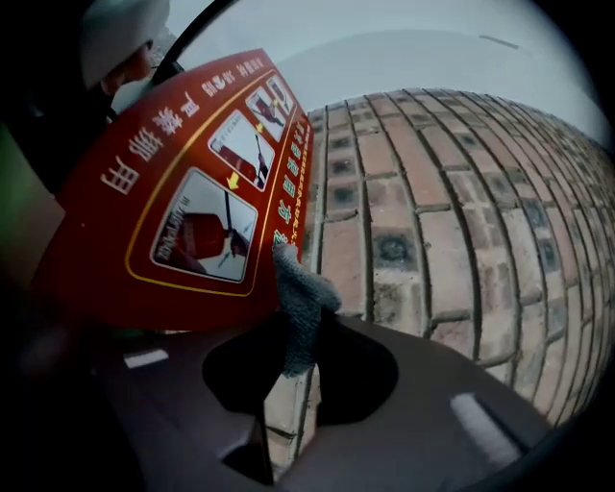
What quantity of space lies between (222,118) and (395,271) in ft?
0.705

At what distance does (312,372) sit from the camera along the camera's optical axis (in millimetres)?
126

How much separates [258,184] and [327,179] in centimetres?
14.0

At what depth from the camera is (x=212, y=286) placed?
0.077 meters

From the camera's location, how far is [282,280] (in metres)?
0.099

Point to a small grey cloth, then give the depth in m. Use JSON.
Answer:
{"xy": [300, 302], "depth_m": 0.090}

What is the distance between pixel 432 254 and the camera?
0.410 feet

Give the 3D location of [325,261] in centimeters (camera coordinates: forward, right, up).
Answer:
(17.5, 2.3, -2.4)

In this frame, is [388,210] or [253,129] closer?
[253,129]

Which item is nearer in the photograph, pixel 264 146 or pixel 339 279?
pixel 264 146

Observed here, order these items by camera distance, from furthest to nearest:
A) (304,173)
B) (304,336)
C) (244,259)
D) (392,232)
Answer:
(304,173) → (392,232) → (244,259) → (304,336)

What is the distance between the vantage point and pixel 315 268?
0.580 ft

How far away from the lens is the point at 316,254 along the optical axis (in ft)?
0.605

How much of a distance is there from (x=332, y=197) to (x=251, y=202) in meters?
0.131

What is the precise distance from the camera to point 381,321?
12.6cm

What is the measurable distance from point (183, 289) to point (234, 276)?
1.39 inches

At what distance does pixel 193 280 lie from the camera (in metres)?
0.067

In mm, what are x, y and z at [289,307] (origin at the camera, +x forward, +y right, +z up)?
(89, -11, -43)
